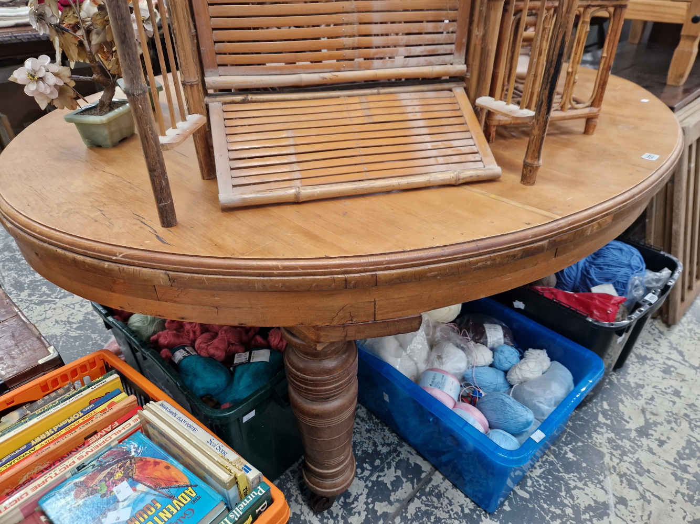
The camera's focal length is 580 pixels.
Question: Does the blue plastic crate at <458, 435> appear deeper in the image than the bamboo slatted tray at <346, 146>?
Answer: Yes

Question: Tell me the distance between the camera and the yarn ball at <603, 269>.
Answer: 53.2 inches

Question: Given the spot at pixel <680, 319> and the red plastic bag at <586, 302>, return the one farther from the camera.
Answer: The spot at pixel <680, 319>

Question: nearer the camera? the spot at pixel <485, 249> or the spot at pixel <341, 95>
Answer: The spot at pixel <485, 249>

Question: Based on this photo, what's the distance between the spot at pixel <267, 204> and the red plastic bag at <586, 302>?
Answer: 30.3 inches

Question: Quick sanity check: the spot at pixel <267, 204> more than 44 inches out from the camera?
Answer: No

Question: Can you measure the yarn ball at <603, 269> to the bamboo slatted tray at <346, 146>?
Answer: 31.2 inches

